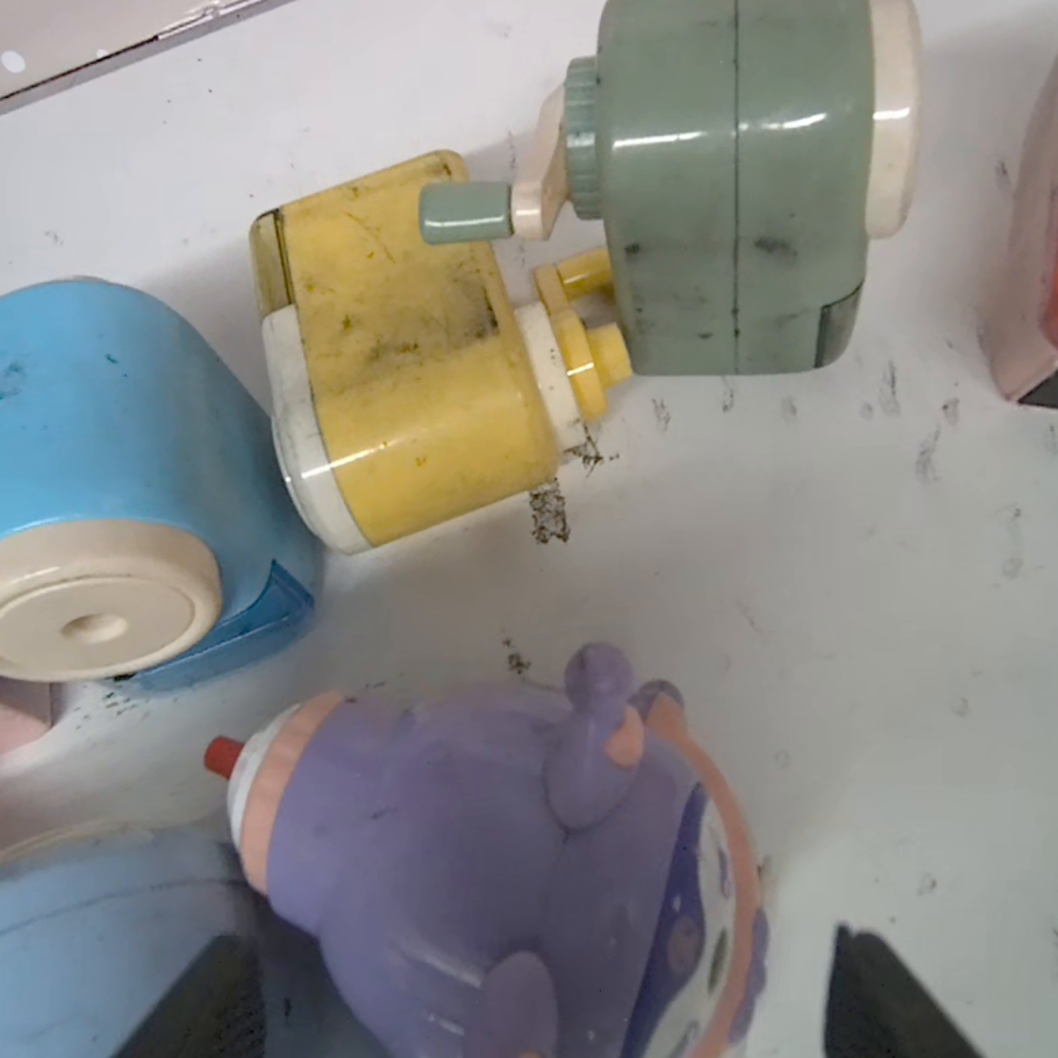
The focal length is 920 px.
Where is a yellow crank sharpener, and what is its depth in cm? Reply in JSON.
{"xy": [437, 385], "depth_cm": 20.7}
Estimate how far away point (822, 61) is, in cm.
17.8
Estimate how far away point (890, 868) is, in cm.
19.0
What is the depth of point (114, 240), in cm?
31.8
